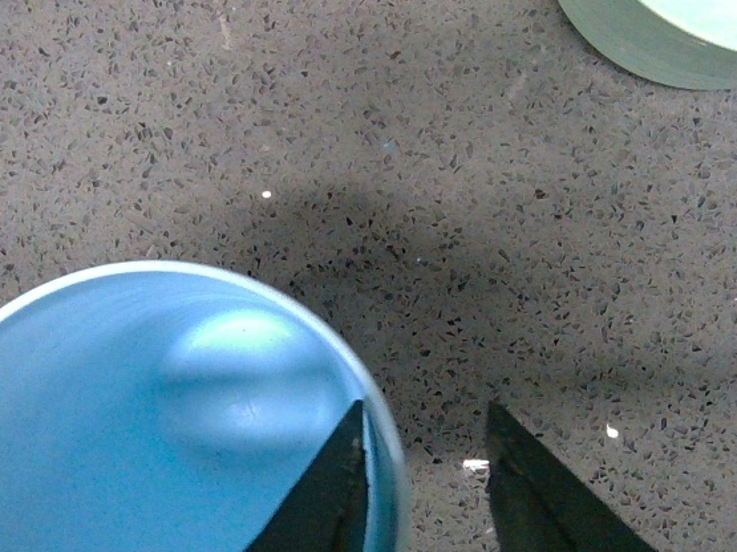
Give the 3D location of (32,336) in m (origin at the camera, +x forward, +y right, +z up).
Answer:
(0.086, -0.055, -0.010)

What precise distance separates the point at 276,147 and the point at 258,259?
3.4cm

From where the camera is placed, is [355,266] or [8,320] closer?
[8,320]

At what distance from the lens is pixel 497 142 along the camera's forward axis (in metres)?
0.158

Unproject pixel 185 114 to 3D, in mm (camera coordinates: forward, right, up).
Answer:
(162, -56, 49)

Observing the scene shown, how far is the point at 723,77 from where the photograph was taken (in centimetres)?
13.4

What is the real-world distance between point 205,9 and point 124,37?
0.027 meters

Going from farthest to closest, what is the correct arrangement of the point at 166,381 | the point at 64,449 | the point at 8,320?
1. the point at 166,381
2. the point at 64,449
3. the point at 8,320

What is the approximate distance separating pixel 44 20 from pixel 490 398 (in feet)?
0.589

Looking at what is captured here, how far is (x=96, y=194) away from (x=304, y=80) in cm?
7.3

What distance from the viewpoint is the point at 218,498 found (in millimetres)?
142

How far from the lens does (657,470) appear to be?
0.152m

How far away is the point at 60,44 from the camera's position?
16.5 centimetres

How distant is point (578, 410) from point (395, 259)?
7.0cm

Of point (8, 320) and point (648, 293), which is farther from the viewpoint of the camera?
point (648, 293)

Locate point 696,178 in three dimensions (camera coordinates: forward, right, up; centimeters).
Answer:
(15.5, 9.7, 2.9)

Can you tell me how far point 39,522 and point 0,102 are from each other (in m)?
0.131

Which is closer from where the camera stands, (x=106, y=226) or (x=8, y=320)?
(x=8, y=320)

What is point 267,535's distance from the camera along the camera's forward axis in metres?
0.065

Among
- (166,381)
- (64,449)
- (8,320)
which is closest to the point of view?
(8,320)

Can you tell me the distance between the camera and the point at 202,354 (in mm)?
151

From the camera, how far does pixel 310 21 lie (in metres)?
0.163

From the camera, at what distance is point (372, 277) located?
0.518ft
